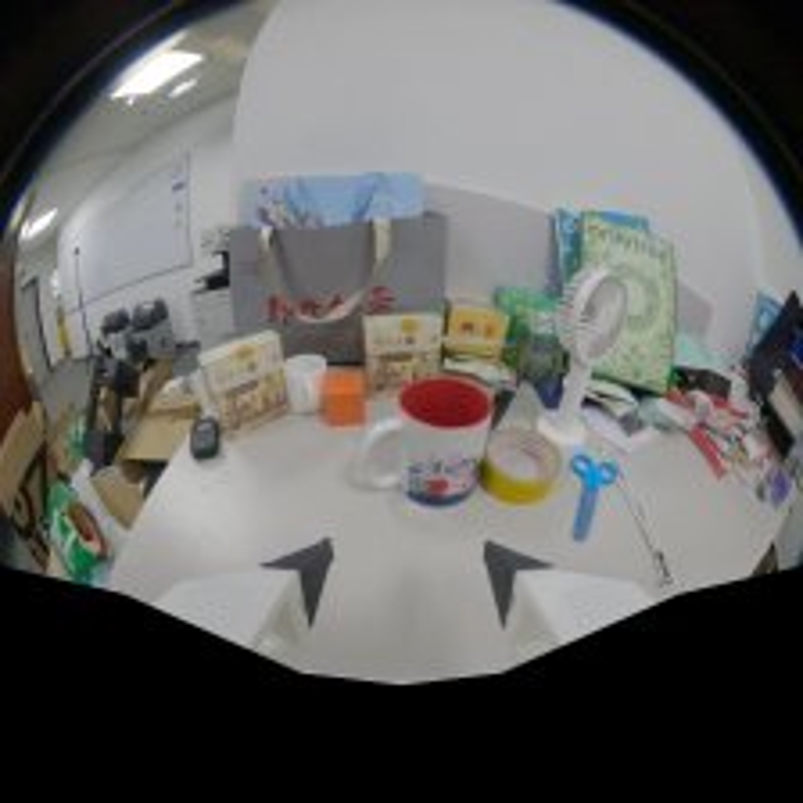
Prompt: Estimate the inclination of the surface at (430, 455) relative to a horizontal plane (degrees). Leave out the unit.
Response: 90

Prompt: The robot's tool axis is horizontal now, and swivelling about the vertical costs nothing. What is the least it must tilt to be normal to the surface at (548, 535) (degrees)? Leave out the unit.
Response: 90

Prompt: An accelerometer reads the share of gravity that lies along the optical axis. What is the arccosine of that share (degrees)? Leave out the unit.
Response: 57

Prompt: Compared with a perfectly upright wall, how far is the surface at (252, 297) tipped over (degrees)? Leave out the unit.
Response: 1

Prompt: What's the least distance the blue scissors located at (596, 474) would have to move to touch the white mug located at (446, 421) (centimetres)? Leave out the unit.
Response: 10.5

